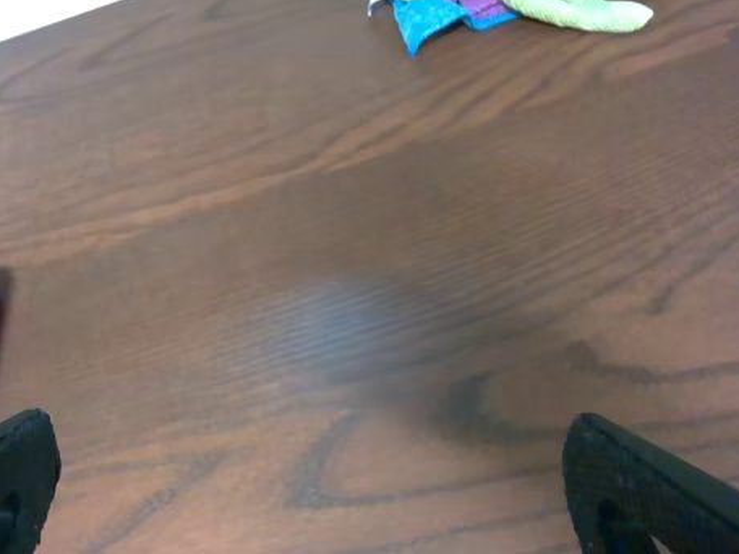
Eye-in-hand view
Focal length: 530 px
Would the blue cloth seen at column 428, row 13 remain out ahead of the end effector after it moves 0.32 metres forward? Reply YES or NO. YES
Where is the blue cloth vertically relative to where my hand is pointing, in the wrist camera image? up 0.077 metres
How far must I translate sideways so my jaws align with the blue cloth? right 0.103 metres
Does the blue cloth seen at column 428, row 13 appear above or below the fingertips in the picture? above
